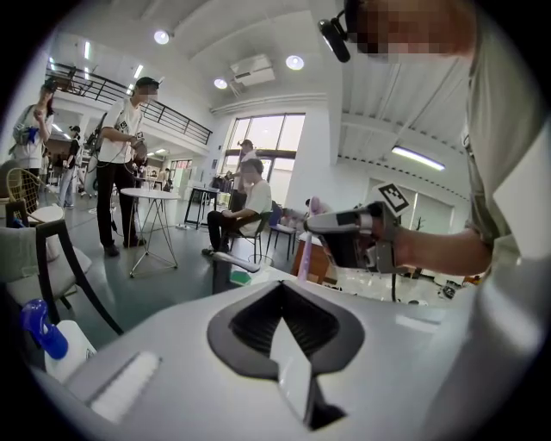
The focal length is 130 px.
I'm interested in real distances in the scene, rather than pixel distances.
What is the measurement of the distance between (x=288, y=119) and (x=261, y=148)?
1650 millimetres

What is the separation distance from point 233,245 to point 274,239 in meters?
0.99

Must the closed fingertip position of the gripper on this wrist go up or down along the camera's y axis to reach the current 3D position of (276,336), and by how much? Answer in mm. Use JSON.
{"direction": "down", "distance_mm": 246}

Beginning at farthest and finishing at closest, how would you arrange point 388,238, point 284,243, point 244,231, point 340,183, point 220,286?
1. point 340,183
2. point 284,243
3. point 244,231
4. point 220,286
5. point 388,238

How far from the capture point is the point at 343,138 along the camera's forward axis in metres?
2.53

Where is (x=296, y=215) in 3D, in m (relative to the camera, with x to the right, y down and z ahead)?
(0.595, -0.132, 4.146)

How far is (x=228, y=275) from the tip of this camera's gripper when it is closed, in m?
0.19

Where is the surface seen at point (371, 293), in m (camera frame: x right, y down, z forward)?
(1.567, 1.235, 1.741)

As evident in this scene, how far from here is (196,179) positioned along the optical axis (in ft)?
17.73

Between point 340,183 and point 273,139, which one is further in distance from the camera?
point 273,139

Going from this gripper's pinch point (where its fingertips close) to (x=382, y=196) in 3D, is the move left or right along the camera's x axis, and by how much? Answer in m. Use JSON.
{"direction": "right", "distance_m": 0.163}

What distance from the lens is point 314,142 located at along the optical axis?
12.918 feet

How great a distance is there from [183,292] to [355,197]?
4.32 metres

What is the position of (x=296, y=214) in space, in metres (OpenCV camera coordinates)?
(0.598, -0.161, 4.171)

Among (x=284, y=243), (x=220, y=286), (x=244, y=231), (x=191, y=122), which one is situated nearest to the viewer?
(x=220, y=286)

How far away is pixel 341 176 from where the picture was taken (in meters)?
3.70

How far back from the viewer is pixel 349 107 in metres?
1.57

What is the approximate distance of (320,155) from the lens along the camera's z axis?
12.773 ft

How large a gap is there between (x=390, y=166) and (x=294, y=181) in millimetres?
3071

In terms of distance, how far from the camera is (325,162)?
3.86m

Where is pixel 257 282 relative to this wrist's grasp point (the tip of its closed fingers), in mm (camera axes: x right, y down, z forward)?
(-86, 186, 360)

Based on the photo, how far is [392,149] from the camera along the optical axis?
83.09 inches

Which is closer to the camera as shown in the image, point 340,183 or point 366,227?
point 366,227

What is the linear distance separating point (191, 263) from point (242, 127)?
20.594ft

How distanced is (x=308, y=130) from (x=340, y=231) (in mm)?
5034

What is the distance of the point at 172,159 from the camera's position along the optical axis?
596.5 centimetres

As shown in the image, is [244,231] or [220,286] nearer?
[220,286]
